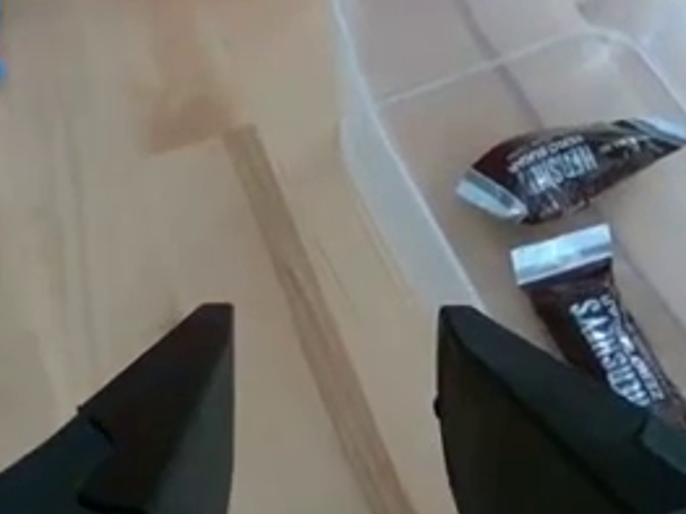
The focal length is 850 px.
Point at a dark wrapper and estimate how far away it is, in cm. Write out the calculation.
Position in the image: (549, 170)
Endpoints: (563, 128), (585, 203)
Size in pixels = √((585 - 563)² + (203 - 128)²) = 78 px
True size ≈ 2.6 cm
Distance from the camera = focal length × true size / size in pixels = 850 × 2.6 / 78 = 28.3 cm
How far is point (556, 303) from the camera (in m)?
0.253
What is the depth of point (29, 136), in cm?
29.3
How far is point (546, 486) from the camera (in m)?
0.073
